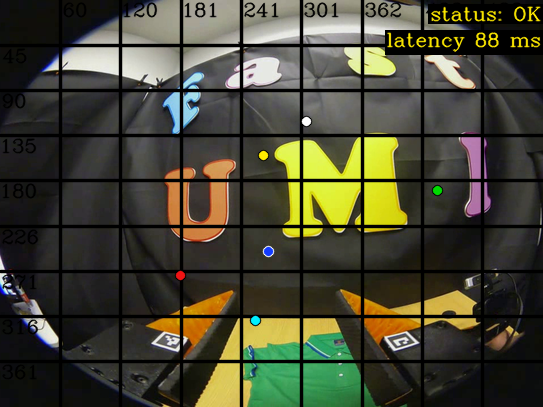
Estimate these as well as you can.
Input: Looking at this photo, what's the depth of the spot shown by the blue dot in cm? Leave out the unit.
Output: 43.1
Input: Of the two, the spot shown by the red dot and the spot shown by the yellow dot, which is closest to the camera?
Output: spot shown by the yellow dot
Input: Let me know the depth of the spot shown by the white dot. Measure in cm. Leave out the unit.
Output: 40.3
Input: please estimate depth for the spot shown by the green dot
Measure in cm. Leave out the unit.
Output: 33.0
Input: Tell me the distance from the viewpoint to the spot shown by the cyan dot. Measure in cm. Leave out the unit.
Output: 44.3
